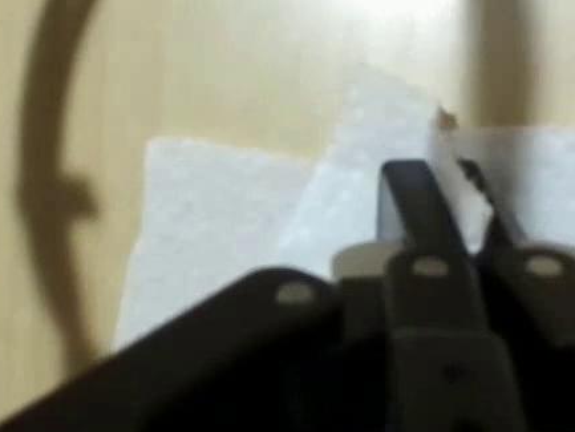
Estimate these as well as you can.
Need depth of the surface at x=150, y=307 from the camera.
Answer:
8 inches
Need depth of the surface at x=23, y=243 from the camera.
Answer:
8 inches
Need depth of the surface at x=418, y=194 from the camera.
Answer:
6 inches
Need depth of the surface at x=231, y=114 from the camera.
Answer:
8 inches
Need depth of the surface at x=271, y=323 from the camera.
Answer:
5 inches
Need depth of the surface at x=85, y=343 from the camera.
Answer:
8 inches
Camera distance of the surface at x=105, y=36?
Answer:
8 inches
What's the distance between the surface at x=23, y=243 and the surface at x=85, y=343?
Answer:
1 inch
